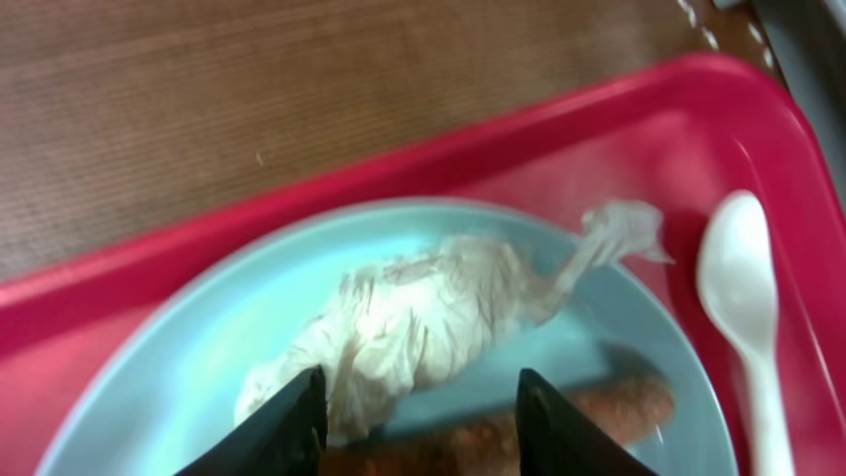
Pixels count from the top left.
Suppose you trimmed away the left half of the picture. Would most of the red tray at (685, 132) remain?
yes

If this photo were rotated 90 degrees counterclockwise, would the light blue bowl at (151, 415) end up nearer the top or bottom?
bottom

